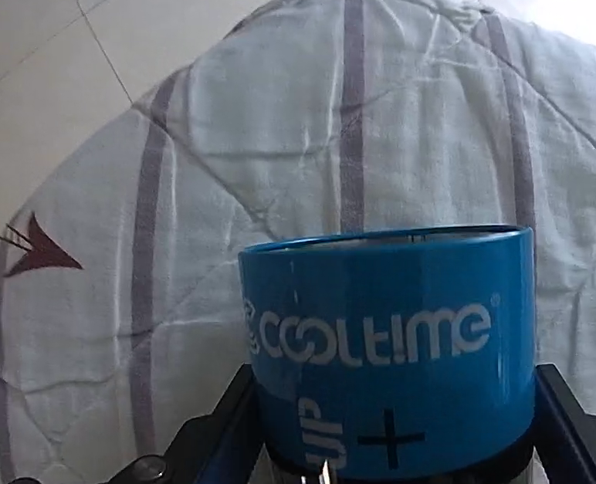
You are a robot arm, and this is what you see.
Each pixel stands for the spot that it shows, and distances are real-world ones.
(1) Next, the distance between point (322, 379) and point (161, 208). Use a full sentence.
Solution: Taking depth into account, point (322, 379) and point (161, 208) are 9.0 cm apart.
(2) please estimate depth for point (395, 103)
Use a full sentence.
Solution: In camera coordinates, point (395, 103) has a depth of 15.4 cm.
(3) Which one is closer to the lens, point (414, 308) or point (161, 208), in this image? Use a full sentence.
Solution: Checking point (414, 308) against point (161, 208), the one with less depth is point (414, 308).
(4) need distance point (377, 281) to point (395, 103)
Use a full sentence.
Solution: Point (395, 103) lies at a distance from point (377, 281) of about 9.7 cm.
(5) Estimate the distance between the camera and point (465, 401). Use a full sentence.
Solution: Along the camera's viewing axis, point (465, 401) is 7.5 cm out.
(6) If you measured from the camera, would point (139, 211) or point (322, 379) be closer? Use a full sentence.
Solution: The nearer to the camera, of point (139, 211) and point (322, 379), is point (322, 379).
